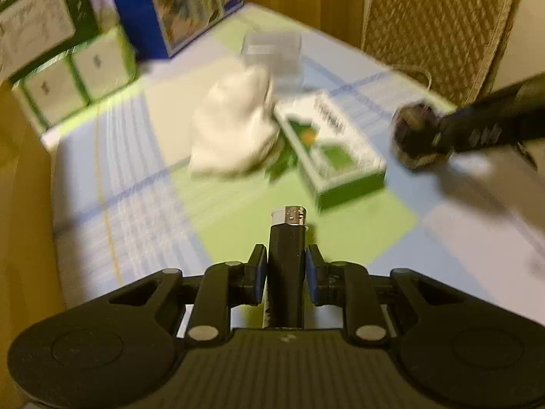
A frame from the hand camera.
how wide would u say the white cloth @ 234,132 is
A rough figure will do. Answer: 0.07 m
